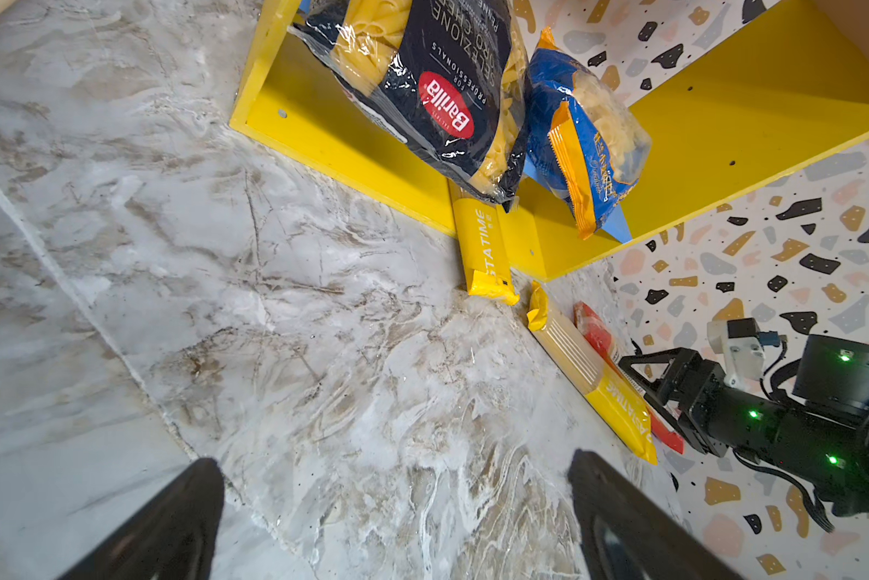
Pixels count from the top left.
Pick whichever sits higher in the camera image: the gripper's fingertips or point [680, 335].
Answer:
Point [680, 335] is higher in the camera image.
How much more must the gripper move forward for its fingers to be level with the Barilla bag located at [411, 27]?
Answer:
Approx. 220 mm.
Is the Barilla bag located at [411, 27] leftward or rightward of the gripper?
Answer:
From what I can see, right.
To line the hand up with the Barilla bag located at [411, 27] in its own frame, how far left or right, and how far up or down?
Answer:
Move 11 mm to the right and 112 mm up.
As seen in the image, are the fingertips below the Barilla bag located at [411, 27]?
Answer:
Yes.
